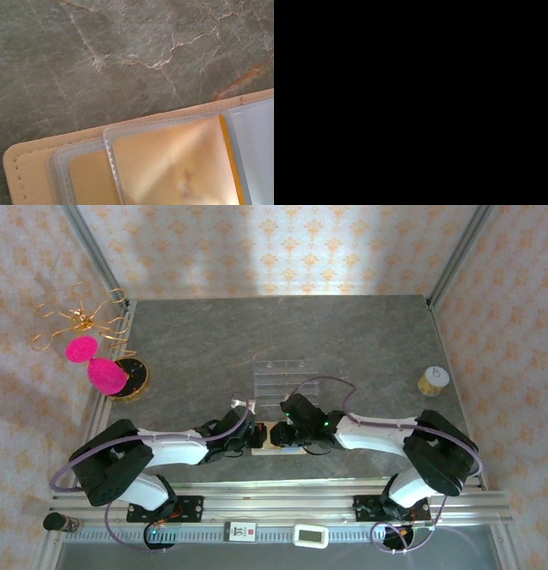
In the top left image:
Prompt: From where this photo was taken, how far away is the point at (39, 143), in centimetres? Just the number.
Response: 9.2

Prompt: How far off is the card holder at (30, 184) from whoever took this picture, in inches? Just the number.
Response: 3.4

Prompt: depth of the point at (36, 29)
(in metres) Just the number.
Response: 0.100

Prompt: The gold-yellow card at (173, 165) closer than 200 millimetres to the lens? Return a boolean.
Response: True

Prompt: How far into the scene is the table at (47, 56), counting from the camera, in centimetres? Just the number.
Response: 9.9

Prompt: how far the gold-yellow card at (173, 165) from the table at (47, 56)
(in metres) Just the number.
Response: 0.060

